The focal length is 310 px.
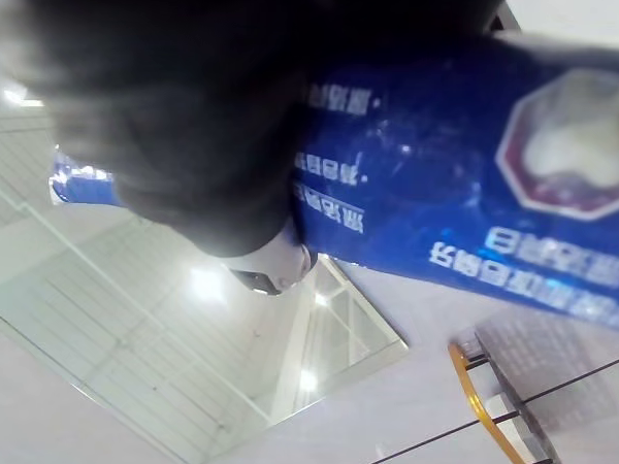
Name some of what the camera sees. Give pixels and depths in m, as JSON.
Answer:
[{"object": "blue tube", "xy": [465, 206], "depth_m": 0.066}]

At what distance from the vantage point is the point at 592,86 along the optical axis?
0.179 ft

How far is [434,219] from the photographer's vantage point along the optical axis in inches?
2.75

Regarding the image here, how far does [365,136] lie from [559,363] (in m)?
0.651

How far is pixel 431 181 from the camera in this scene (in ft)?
0.225

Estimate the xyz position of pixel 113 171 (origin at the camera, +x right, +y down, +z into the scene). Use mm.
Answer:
(-38, -12, 61)

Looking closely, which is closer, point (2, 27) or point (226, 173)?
point (2, 27)

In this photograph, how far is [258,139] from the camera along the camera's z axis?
64 millimetres

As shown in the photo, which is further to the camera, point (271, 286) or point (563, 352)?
point (563, 352)

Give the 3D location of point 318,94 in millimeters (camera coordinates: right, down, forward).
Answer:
(2, -33, 75)

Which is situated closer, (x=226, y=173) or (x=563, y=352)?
(x=226, y=173)

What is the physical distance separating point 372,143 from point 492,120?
0.024 meters

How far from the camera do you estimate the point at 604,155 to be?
0.053 metres

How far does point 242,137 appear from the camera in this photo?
6.1 cm

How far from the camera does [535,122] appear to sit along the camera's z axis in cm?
5.8

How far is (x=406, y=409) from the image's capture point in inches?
23.23

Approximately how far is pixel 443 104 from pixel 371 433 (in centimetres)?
71.0
